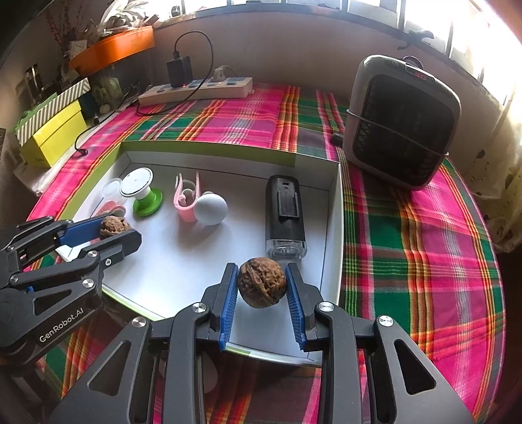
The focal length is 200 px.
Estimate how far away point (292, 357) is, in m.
0.100
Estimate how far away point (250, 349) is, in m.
0.103
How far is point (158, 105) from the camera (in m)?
0.338
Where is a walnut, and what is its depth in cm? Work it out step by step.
Pixel: (261, 281)
Endpoints: (253, 258), (269, 306)
Size in pixels = √((269 - 253)² + (306 - 258)²) = 51 px
True size ≈ 2.9 cm
Depth = focal length × true size / size in pixels = 200 × 2.9 / 51 = 11.4 cm
